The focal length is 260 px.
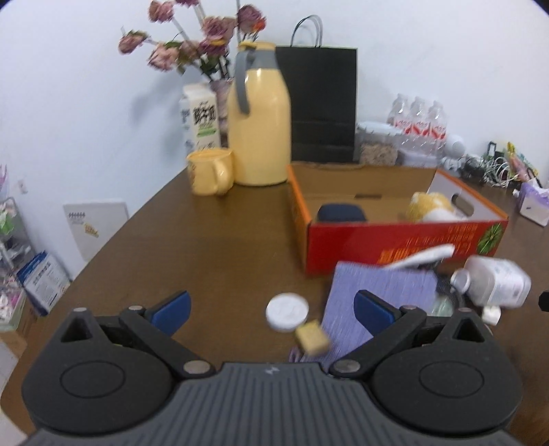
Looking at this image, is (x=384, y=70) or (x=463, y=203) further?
(x=384, y=70)

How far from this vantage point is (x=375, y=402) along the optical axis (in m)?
0.045

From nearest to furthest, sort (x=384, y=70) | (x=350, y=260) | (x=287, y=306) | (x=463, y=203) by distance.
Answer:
(x=287, y=306) < (x=350, y=260) < (x=463, y=203) < (x=384, y=70)

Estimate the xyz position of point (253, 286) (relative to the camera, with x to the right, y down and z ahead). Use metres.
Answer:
(-0.022, 0.065, 0.286)

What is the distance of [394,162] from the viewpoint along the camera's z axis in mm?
612

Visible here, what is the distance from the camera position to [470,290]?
0.740ft

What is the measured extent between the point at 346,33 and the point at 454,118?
445mm

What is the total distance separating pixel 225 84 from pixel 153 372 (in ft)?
2.112

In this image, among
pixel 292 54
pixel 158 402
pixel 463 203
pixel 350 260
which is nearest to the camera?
pixel 158 402

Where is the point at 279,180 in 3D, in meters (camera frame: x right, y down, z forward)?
(0.014, -0.106, 0.557)

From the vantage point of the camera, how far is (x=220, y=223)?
0.414 metres

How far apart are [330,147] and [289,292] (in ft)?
1.552

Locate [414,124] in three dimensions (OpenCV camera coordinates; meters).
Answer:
(0.420, -0.311, 0.630)

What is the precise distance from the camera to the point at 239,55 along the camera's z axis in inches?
15.36

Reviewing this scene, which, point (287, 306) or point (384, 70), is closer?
point (287, 306)

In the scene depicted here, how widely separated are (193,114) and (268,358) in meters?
0.547

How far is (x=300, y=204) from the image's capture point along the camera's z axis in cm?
29.9

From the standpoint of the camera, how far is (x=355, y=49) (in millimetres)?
487

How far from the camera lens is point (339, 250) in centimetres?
27.4

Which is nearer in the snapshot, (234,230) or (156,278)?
(156,278)

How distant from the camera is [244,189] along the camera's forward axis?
53.5 cm

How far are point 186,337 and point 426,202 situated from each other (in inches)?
14.70

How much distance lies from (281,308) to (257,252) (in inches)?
4.44
